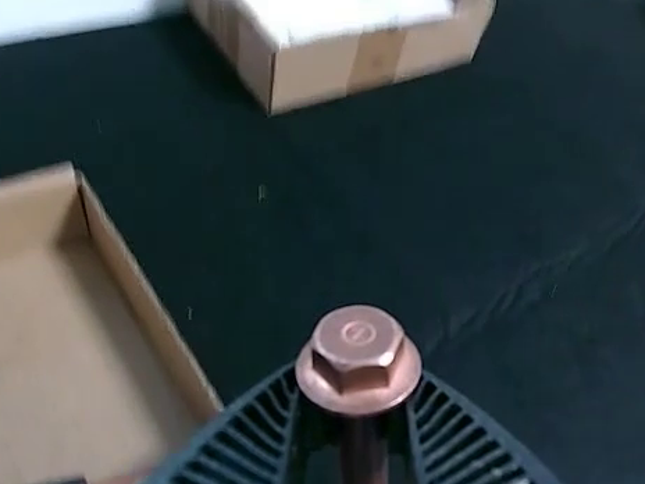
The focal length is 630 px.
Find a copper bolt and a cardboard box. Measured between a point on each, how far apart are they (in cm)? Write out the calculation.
Copper bolt: at (357, 369), depth ≈ 10.4 cm
Cardboard box: at (95, 387), depth ≈ 26.2 cm
Difference across the image ≈ 12.5 cm
Depth difference = 26.2 − 10.4 = 15.8 cm
Straight-line distance = √(difference across the image² + depth difference²) = √(12.5² + 15.8²) = 20.1 cm
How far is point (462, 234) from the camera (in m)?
0.376
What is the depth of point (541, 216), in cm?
40.4
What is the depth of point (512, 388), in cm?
32.7
